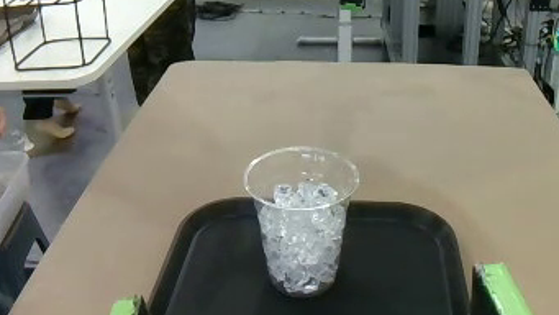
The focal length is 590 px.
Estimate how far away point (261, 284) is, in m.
0.509
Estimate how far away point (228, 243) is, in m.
0.558
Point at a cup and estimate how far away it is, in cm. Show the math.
Pixel: (304, 187)
Endpoints: (301, 146), (301, 296)
Span in pixels = 296 - 146 = 150 px
Real span ~ 12.8 cm
Distance = focal length * real span / span in pixels = 590 * 12.8 / 150 = 50.3 cm
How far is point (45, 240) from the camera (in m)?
1.511
